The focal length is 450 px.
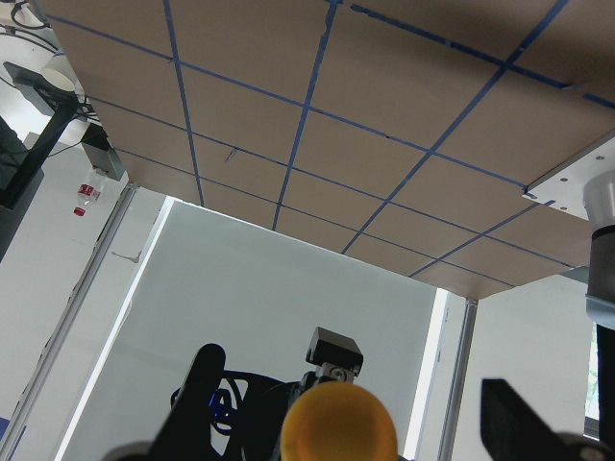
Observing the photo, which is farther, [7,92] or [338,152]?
[7,92]

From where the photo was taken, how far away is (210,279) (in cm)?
251.0

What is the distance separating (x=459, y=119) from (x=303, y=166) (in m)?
0.391

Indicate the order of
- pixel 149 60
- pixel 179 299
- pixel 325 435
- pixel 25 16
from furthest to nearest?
pixel 179 299, pixel 25 16, pixel 149 60, pixel 325 435

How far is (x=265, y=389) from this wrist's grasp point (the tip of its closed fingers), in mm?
176

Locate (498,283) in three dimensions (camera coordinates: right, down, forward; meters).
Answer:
(0.563, 0.159, 1.335)

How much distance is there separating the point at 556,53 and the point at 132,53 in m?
0.679

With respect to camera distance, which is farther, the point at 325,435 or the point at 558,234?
the point at 558,234

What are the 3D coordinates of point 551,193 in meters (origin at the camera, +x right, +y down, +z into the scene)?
(0.437, -0.067, 0.808)

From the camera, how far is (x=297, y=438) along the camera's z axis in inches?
5.69

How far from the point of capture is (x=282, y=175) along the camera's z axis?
3.546ft

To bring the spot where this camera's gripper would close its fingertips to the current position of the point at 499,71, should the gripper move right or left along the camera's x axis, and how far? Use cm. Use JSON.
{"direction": "right", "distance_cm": 24.5}

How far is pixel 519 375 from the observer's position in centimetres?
261.5

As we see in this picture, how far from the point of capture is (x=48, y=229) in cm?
245.2

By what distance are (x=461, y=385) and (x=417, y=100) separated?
1.119 meters

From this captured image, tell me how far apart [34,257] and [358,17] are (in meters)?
2.419

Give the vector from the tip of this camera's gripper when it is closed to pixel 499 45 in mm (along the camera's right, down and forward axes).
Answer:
(228, -292, 405)

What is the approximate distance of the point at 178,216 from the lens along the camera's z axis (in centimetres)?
258.7

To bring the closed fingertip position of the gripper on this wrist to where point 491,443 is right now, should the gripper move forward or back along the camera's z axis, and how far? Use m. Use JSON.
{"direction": "back", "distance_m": 0.023}

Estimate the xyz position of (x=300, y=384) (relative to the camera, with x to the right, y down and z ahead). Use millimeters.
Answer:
(-6, 100, 289)

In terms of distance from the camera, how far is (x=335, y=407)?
149mm

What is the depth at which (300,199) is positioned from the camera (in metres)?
1.176

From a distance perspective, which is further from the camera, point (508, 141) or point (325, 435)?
point (508, 141)

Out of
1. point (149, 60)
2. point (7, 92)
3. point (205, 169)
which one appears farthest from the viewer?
point (7, 92)

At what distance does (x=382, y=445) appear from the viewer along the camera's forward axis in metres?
0.147

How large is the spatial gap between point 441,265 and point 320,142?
0.636 m

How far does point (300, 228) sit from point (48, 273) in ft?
5.643
